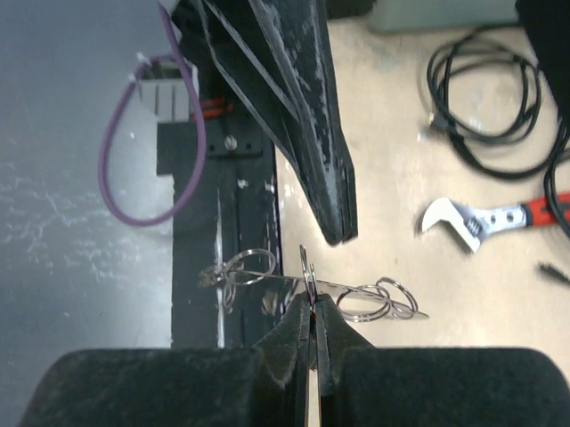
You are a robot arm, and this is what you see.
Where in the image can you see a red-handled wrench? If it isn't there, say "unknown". (522,213)
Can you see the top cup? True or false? false
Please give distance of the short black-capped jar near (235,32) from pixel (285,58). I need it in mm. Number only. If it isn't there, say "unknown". unknown
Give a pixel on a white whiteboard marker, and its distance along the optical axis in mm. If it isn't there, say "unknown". unknown
